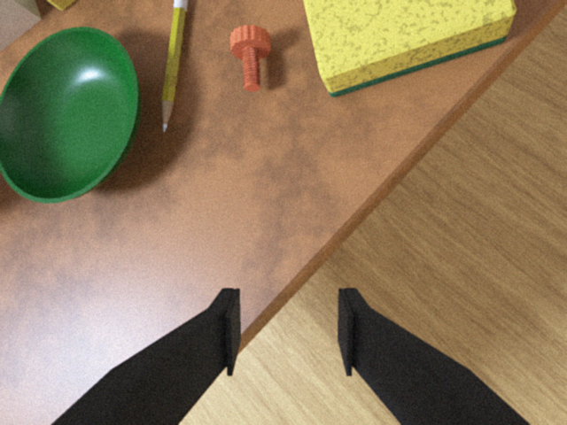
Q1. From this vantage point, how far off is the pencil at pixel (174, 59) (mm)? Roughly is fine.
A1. 266 mm

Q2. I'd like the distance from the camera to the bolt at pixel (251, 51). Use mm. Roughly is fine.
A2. 238 mm

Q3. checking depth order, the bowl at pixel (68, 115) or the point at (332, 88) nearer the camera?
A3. the point at (332, 88)

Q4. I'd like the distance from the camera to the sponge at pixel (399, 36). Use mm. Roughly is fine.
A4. 199 mm

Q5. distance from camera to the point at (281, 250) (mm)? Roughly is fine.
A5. 232 mm

